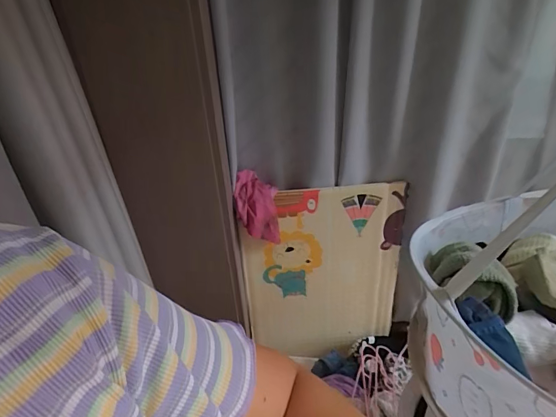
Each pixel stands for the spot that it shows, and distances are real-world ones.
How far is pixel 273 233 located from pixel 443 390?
0.618m

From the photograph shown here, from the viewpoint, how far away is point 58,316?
16.8 centimetres

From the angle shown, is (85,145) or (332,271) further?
(332,271)

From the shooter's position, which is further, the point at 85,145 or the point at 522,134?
the point at 522,134

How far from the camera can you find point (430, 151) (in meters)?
0.913

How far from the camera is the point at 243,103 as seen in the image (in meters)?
0.915

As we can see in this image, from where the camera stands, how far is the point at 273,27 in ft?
1.918

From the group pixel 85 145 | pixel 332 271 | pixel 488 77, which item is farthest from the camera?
pixel 332 271

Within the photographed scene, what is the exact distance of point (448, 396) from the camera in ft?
1.185

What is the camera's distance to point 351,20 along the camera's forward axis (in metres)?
0.734

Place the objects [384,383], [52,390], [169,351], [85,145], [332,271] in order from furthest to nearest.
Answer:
[332,271] > [384,383] > [85,145] > [169,351] > [52,390]

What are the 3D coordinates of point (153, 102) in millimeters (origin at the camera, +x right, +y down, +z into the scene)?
(-262, -224, 808)

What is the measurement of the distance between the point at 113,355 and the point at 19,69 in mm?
575

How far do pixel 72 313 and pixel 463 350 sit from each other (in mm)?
301

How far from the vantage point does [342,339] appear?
1.144 metres

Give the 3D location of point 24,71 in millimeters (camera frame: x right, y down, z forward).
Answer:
(-391, -212, 579)

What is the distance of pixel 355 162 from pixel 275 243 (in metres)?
0.299

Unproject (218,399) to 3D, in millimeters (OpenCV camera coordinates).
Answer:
(-38, 121, 244)

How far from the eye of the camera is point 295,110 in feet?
2.972

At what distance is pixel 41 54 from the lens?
60.0cm

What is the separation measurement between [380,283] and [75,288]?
0.981m

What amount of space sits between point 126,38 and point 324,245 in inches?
25.55

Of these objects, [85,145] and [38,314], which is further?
[85,145]
